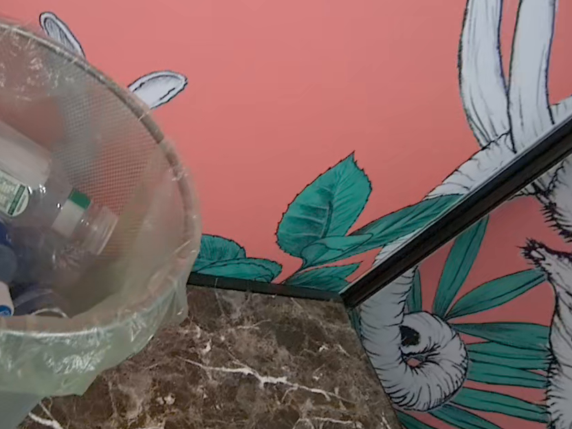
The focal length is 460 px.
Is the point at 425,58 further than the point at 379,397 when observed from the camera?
No

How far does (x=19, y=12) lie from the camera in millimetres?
367

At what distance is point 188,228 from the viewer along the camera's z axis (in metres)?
0.324

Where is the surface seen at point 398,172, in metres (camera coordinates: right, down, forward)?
(0.157, -0.058, 0.787)

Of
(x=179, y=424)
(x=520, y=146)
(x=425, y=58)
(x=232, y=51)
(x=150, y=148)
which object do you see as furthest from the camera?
(x=520, y=146)

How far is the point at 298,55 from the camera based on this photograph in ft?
1.783

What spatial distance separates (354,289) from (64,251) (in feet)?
2.387

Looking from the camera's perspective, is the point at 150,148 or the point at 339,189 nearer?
the point at 150,148

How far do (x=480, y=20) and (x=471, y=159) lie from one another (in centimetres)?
25.5

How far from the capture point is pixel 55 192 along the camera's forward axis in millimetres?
360

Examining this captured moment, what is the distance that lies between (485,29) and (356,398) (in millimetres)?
530

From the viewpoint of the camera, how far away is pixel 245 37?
497mm

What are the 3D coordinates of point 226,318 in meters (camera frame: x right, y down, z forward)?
(-0.097, 0.152, 0.722)

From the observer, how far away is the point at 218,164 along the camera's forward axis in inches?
24.23

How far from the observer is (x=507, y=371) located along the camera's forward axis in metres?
0.844

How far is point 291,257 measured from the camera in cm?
85.6

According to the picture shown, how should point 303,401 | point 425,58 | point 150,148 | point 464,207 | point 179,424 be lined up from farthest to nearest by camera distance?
point 464,207
point 303,401
point 425,58
point 179,424
point 150,148

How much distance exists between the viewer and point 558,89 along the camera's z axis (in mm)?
776

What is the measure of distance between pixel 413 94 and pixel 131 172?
0.420 m

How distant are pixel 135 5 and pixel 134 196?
173 millimetres

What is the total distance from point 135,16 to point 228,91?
0.465ft

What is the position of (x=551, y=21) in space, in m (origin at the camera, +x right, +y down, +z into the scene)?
(0.295, -0.211, 0.669)

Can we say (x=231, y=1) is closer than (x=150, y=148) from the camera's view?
No
